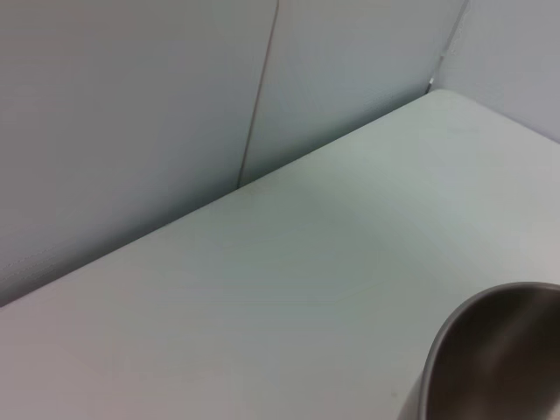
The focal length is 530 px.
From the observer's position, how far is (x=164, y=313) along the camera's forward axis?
36.0cm

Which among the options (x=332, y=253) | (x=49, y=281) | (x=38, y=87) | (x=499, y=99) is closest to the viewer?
(x=38, y=87)

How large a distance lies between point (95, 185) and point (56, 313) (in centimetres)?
8.7

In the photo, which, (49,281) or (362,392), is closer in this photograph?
(362,392)

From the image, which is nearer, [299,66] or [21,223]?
[21,223]

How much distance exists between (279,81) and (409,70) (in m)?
0.275

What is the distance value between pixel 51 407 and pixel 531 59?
2.162 ft

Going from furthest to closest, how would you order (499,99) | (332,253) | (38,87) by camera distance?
(499,99) → (332,253) → (38,87)

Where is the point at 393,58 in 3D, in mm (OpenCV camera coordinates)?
(137, -177, 615)

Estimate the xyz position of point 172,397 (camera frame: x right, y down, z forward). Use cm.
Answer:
(-6.0, 11.0, 31.7)

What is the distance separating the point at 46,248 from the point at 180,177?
116mm

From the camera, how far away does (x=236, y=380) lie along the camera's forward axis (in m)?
0.334

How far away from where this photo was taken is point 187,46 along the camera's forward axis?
13.93 inches

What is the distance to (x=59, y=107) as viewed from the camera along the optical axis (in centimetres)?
30.5

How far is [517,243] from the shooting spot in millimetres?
505

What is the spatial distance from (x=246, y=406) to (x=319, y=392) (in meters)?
0.048

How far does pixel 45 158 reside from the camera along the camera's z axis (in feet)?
1.049

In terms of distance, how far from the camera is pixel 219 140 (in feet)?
1.452

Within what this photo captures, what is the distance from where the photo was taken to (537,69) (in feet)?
2.223

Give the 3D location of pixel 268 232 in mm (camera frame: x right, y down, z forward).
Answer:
(-5, 17, 442)

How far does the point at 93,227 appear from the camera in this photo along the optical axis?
15.23 inches

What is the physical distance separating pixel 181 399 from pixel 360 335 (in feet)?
0.440
